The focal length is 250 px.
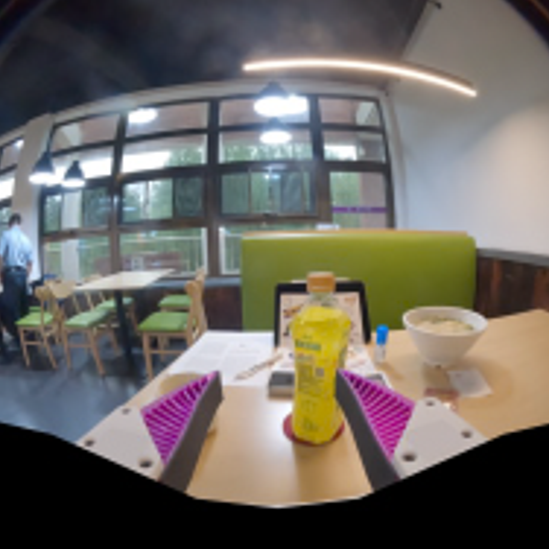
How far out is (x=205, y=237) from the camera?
2.982m

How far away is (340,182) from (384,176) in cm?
61.7

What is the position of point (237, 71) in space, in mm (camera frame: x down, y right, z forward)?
(-2464, -457, 2325)

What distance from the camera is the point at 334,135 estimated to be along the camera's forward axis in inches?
109.67

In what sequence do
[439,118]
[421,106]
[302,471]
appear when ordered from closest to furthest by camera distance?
[302,471]
[439,118]
[421,106]

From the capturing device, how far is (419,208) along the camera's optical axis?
2291mm

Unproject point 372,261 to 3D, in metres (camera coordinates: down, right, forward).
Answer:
(-0.065, 0.475, 1.179)

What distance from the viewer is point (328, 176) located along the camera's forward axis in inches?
112.68

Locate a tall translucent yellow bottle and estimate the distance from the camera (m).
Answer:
[319,366], 0.241 m

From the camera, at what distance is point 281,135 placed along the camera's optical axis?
7.263ft

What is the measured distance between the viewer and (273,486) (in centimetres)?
21.0

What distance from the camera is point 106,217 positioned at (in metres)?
2.764

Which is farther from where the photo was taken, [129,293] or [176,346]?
[129,293]

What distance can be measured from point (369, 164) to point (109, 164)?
3.429m

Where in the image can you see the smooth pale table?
[521,375]

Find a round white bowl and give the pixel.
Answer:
[445, 328]

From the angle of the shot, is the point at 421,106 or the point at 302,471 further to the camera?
the point at 421,106

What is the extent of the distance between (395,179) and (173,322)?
2849mm

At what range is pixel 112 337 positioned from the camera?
2.157 metres

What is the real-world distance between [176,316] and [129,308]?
0.896 m
